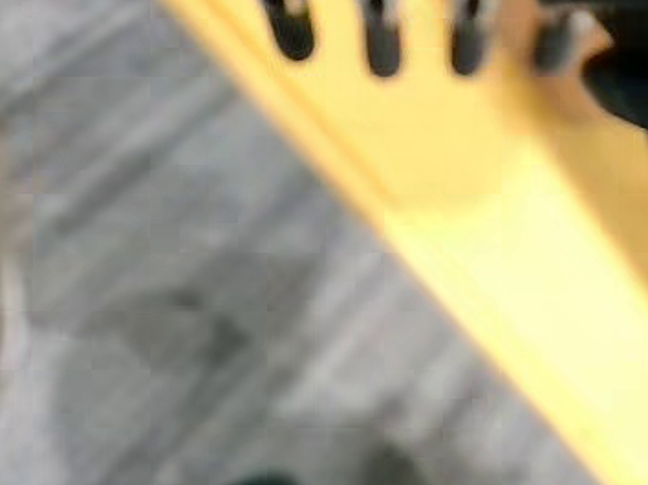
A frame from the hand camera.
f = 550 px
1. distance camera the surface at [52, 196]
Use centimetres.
Approximately 52.8cm.
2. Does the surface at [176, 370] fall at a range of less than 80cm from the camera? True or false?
true
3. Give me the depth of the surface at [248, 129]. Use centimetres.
56.7cm, roughly.
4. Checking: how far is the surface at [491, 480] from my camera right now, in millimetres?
It's roughly 682mm from the lens.
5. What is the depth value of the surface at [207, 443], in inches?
It's 22.9in away.
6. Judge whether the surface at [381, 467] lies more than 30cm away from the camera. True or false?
true
